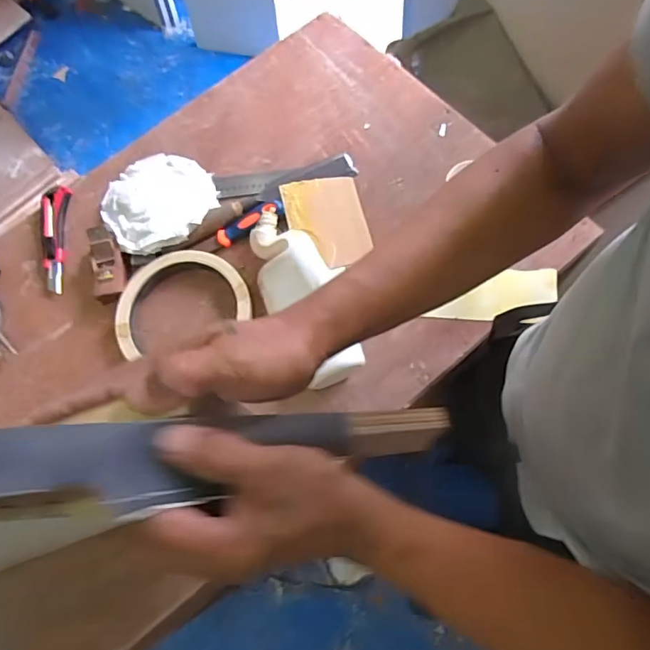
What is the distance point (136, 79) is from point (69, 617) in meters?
1.820

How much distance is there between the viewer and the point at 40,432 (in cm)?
23.8

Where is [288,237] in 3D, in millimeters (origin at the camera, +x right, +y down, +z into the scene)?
(-48, -116, 643)

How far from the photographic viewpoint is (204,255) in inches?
26.98

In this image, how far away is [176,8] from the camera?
1953 millimetres

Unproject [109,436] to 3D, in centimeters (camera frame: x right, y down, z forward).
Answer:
(-11.1, 5.8, 25.1)

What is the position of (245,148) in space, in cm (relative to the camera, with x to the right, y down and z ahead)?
(-12.5, -27.8, 76.8)

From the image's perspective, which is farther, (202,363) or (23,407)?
(23,407)

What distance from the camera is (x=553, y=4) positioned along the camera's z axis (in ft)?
3.473

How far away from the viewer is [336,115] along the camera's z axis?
0.782m

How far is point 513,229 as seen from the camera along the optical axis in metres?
0.343

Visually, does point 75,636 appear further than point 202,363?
Yes

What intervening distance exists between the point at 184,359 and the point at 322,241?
18.08 inches

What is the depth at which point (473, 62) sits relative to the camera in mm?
1179

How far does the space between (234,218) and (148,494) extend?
531 mm

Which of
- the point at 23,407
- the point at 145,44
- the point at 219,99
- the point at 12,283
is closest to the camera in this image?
the point at 23,407

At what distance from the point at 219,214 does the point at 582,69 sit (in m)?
1.024

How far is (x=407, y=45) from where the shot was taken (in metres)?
1.272

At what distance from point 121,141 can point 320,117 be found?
1.405 metres

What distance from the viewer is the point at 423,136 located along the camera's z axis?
75.0 centimetres

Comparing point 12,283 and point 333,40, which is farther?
point 333,40

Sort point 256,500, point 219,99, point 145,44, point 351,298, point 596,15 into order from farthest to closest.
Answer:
point 145,44
point 596,15
point 219,99
point 351,298
point 256,500

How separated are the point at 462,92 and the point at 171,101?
114.9cm
